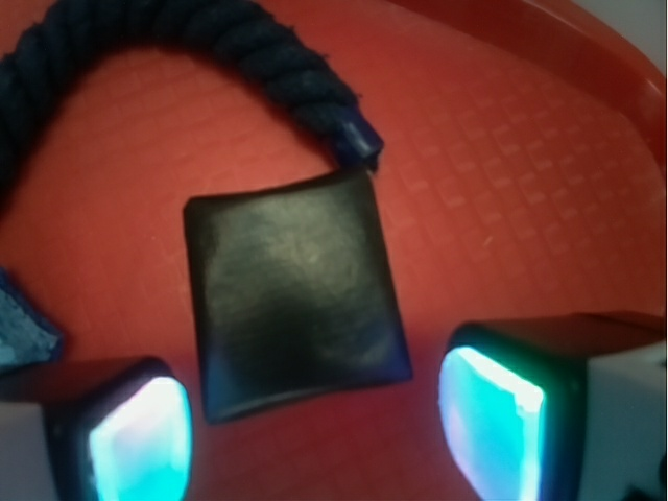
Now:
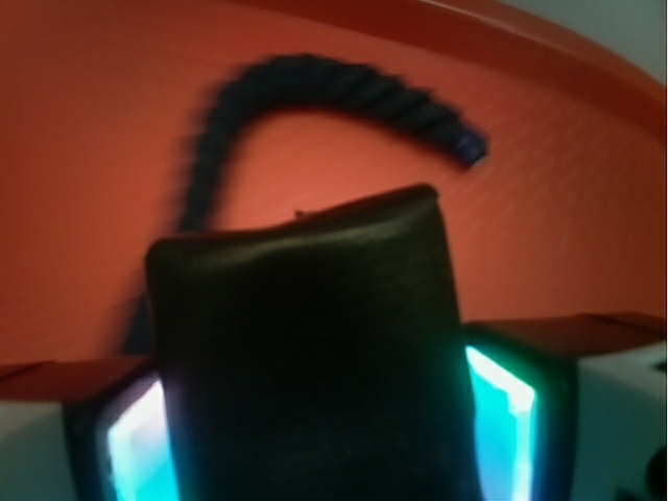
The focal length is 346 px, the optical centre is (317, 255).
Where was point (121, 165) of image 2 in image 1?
out of view
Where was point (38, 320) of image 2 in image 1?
out of view
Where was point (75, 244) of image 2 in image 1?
out of view
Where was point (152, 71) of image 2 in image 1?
out of view
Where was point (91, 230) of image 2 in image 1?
out of view
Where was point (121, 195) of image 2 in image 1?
out of view
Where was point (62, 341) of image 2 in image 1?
out of view
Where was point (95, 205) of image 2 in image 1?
out of view
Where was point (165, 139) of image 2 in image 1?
out of view
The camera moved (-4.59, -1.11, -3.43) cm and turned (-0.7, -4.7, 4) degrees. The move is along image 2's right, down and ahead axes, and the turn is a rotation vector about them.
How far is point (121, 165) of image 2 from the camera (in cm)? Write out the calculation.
In image 1: out of view, so can't triangulate
Depth by eye ≈ 13.6 cm
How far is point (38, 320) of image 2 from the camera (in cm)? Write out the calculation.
In image 1: out of view, so can't triangulate
Depth by eye ≈ 13.1 cm
